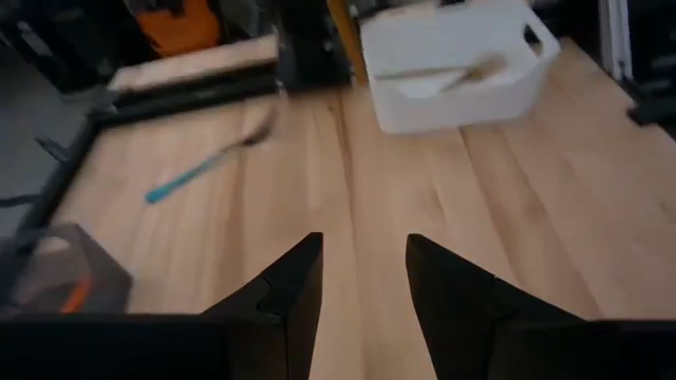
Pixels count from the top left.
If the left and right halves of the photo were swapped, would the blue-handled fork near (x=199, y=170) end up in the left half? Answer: no
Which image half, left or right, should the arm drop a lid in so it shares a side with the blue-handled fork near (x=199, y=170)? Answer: left
